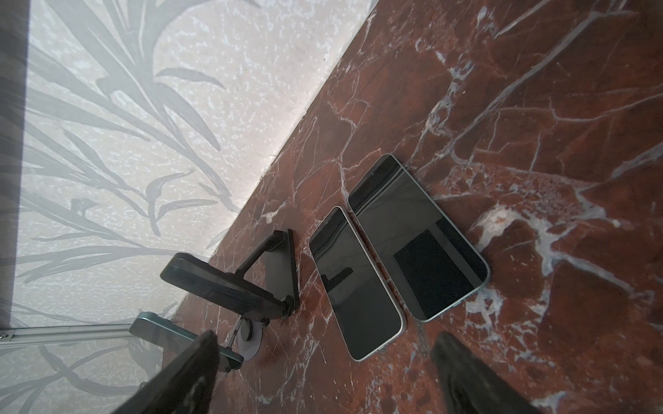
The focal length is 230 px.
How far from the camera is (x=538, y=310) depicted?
14.6 centimetres

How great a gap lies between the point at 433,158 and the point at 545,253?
0.108 m

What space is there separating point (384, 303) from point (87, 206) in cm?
59.1

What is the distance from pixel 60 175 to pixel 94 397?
636 mm

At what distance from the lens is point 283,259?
35.4cm

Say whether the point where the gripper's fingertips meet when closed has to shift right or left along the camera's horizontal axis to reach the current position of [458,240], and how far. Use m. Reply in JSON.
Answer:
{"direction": "right", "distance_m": 0.107}

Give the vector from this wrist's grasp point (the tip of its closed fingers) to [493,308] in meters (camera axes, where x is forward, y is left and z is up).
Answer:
(0.069, -0.120, -0.015)

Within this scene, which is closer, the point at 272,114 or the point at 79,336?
the point at 272,114

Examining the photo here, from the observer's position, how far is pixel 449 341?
84mm

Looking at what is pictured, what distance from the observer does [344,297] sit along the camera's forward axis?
0.253m

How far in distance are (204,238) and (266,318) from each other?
0.391 m

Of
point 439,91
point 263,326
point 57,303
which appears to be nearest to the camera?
point 439,91

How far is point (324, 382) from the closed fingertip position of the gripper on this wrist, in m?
0.206

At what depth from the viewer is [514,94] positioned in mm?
184

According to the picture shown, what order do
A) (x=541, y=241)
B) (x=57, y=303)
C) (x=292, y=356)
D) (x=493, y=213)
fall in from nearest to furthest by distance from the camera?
(x=541, y=241), (x=493, y=213), (x=292, y=356), (x=57, y=303)

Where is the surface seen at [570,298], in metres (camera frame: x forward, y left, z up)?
(0.137, -0.146, -0.049)

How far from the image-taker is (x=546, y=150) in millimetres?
161

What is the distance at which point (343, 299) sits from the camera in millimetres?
254

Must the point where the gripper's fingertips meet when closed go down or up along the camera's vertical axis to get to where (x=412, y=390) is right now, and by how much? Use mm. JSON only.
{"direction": "down", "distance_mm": 87}

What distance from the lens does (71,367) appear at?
0.668 metres

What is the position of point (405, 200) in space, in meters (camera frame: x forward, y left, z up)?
(0.224, -0.079, 0.007)

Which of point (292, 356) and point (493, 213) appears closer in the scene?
point (493, 213)

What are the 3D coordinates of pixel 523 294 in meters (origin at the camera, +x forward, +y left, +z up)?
(0.153, -0.132, -0.053)

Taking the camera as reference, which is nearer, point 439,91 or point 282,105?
point 439,91

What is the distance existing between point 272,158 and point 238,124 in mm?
96

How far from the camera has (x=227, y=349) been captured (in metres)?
0.320

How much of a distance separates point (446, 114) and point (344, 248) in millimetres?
164
